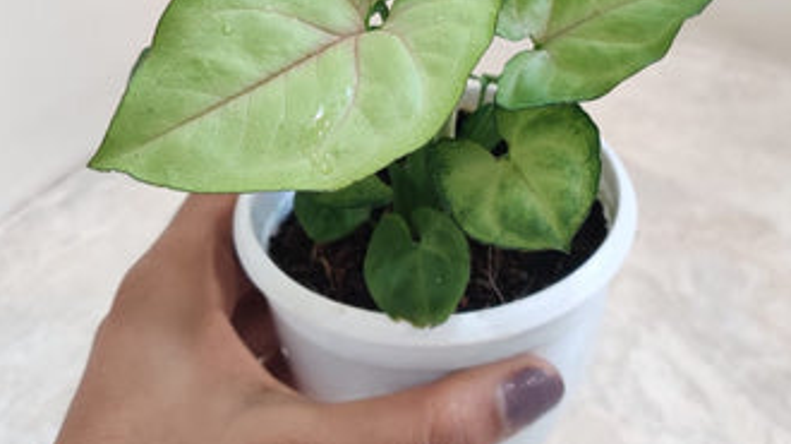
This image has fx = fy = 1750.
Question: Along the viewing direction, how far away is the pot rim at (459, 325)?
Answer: That's 43.8 cm.

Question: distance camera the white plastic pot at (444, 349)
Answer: That's 43.8 cm.

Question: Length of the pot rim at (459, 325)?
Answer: 9.1 cm.

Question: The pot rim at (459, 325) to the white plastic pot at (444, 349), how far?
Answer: Straight line: 0.7 cm.

